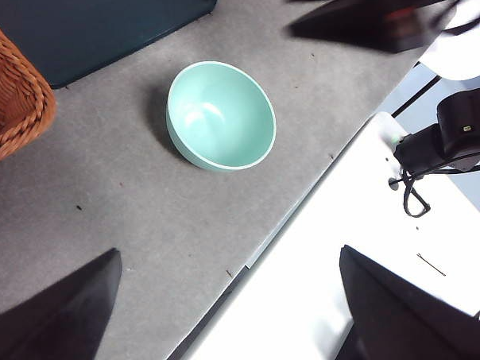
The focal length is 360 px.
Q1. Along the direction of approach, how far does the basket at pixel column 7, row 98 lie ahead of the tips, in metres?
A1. That'd be 0.197 metres.

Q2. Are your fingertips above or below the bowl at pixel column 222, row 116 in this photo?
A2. In the photo, the fingertips are below the bowl at pixel column 222, row 116.

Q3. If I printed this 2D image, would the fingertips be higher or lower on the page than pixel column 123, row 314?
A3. The fingertips are higher in the 2D image.

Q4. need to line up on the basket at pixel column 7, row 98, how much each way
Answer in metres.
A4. 0.187 metres left and 0.021 metres up, then it's aligned.

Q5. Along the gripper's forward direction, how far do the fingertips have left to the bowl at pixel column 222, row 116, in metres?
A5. I'd say 0.317 metres.

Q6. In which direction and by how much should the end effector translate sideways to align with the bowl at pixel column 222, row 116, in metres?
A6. 0.012 metres left to line up with the bowl at pixel column 222, row 116.

